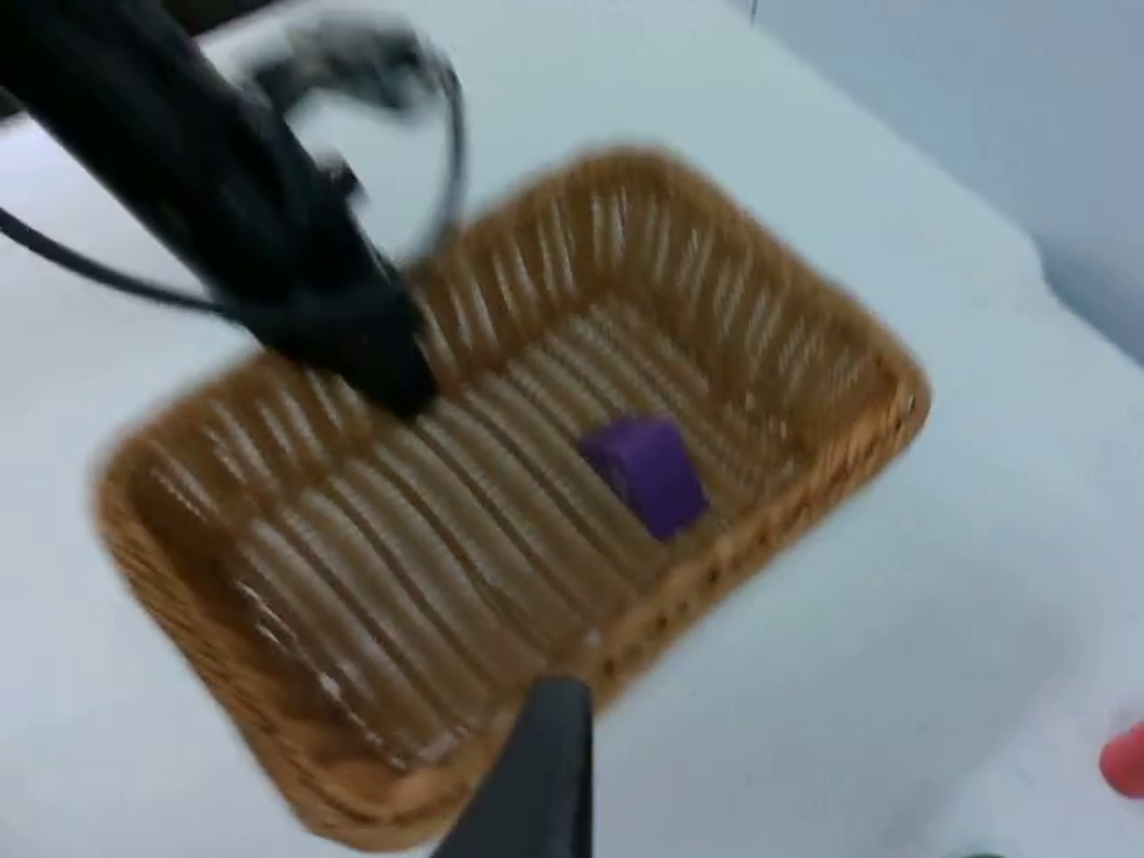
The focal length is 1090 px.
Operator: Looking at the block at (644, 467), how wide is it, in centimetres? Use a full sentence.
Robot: The estimated width of the block at (644, 467) is 4.6 cm.
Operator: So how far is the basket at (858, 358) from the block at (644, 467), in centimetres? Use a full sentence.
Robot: The segment joining the basket at (858, 358) and the block at (644, 467) has a length of 11.7 cm.
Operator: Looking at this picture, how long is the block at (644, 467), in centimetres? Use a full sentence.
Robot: At its longest, the block at (644, 467) measures roughly 6.9 cm.
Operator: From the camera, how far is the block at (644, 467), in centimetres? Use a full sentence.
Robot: The distance between the lens and the block at (644, 467) is 55.2 cm.
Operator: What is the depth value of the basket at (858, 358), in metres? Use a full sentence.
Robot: Relative to the camera, the basket at (858, 358) sits at a depth of 0.519 m.
